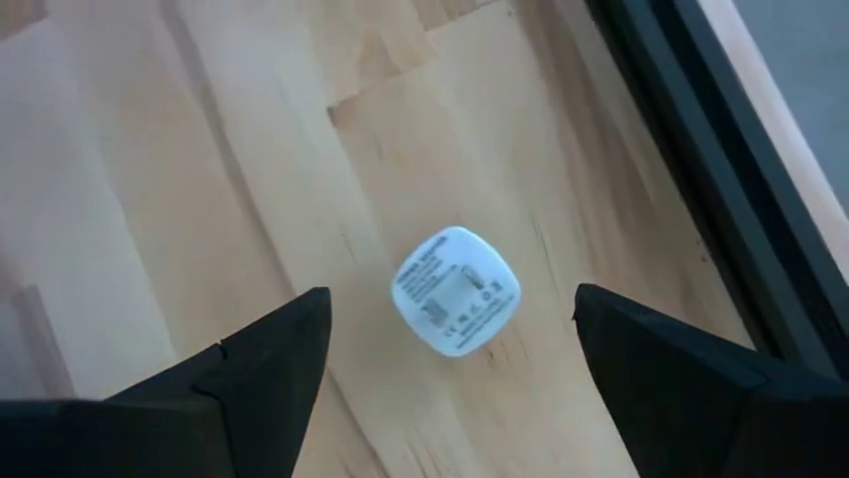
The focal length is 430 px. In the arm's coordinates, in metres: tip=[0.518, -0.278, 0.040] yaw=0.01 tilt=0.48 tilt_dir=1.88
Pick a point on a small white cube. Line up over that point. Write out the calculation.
Small white cube: pixel (455, 292)
Going straight down, the gripper lands at: (464, 307)
Gap right in the picture ≈ -0.003 m
Gap up in the picture ≈ 0.004 m
Picture right, in the arm's axes = (cos(yaw), sin(yaw)) = (cos(0.01), sin(0.01)) = (1.000, 0.010)
Picture up, in the arm's axes = (-sin(yaw), cos(yaw)) = (-0.010, 1.000)
Move = gap right * picture right + gap up * picture up = -0.003 * (1.000, 0.010) + 0.004 * (-0.010, 1.000) = (-0.003, 0.004) m
Goal = tip + move = (0.518, -0.278) + (-0.003, 0.004) = (0.515, -0.274) m
Length of the move = sqrt((-0.003)^2 + 0.004^2) = 0.005 m
Lined up already (within 0.02 m)? 0.005 < 0.02, so yes
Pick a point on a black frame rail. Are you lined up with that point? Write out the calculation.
Black frame rail: pixel (718, 173)
Going straight down, the gripper lands at: (464, 307)
Gap right in the picture ≈ 0.072 m
Gap up in the picture ≈ 0.038 m
Picture right, in the arm's axes = (cos(yaw), sin(yaw)) = (cos(0.01), sin(0.01)) = (1.000, 0.010)
Picture up, in the arm's axes = (-sin(yaw), cos(yaw)) = (-0.010, 1.000)
Move = gap right * picture right + gap up * picture up = 0.072 * (1.000, 0.010) + 0.038 * (-0.010, 1.000) = (0.072, 0.039) m
Goal = tip + move = (0.518, -0.278) + (0.072, 0.039) = (0.590, -0.239) m
Length of the move = sqrt(0.072^2 + 0.039^2) = 0.082 m
Lined up (within 0.02 m)? 0.082 >= 0.02, so no
